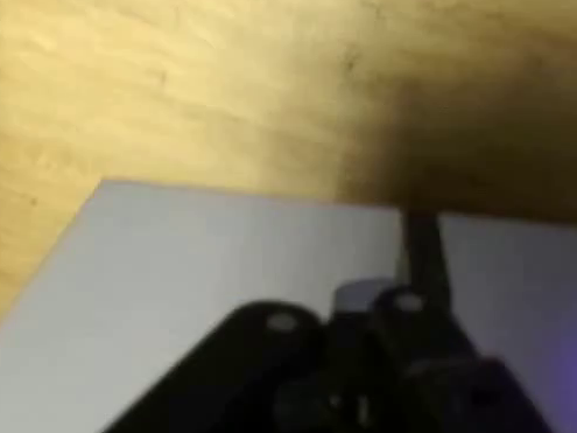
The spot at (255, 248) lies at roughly 24.9 in from the camera.
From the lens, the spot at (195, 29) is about 25.2 in away.
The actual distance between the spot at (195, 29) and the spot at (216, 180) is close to 5.4 in.
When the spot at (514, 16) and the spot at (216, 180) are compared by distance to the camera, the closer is the spot at (514, 16).
